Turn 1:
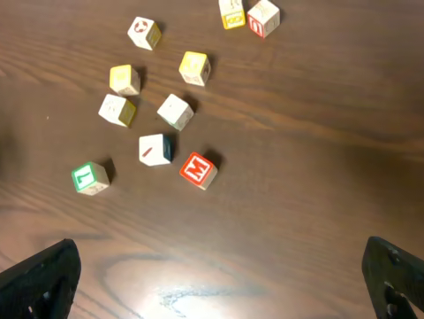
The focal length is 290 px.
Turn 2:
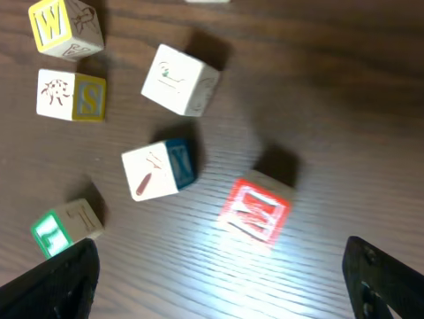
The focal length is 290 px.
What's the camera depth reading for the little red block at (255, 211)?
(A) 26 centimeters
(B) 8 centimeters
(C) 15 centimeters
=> C
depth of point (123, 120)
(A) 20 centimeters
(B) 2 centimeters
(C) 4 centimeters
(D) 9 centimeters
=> A
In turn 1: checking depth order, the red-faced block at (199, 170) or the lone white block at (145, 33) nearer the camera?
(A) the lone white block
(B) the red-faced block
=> B
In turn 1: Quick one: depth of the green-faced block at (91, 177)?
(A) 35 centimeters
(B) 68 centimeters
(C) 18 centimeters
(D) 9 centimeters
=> A
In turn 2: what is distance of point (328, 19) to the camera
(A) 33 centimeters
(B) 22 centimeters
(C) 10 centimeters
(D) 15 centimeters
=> D
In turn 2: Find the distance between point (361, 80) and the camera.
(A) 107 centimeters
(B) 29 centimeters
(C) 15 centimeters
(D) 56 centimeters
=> C
